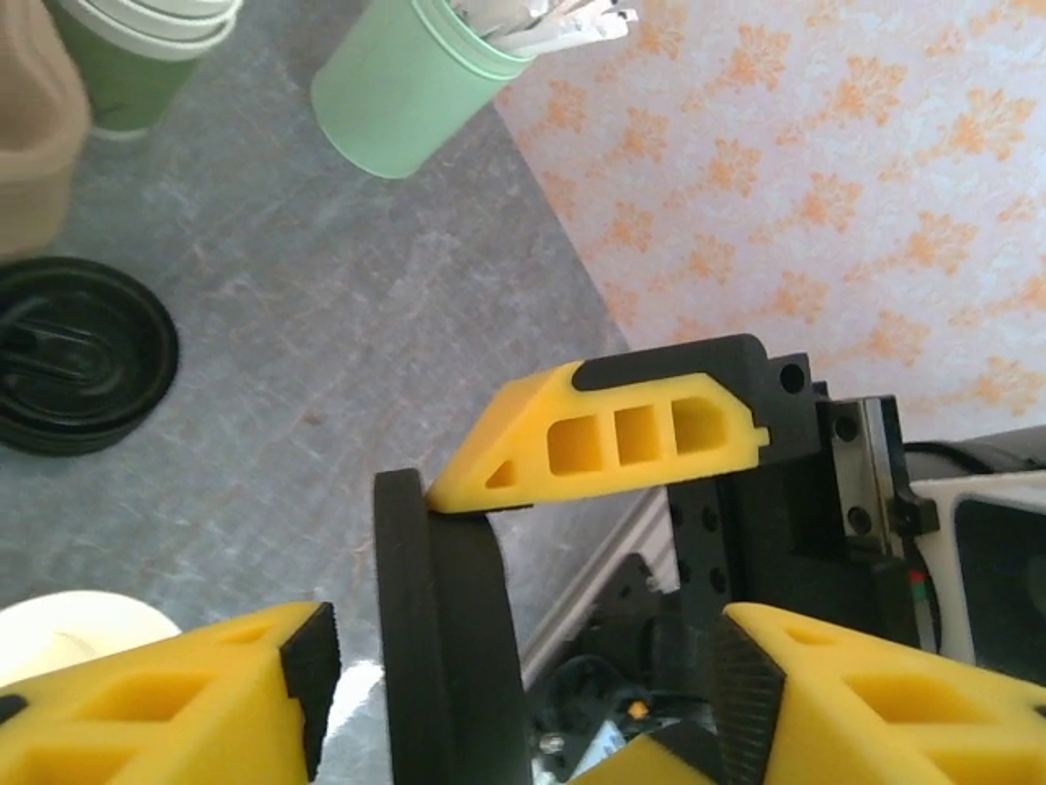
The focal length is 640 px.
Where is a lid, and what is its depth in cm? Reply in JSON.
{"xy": [89, 339], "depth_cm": 31.6}
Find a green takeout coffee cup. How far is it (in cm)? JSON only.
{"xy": [136, 72], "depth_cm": 33.1}
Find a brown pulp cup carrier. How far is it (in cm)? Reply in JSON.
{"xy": [44, 113], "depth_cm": 26.0}
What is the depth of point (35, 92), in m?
0.260
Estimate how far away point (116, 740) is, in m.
0.057
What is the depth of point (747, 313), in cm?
66.5
